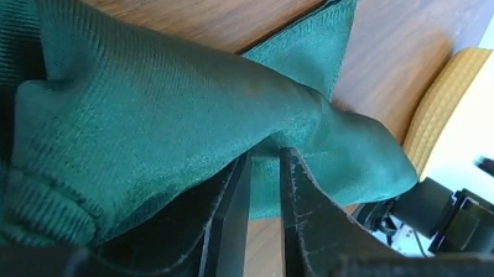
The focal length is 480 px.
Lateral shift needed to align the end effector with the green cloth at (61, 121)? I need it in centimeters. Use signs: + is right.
-2.6
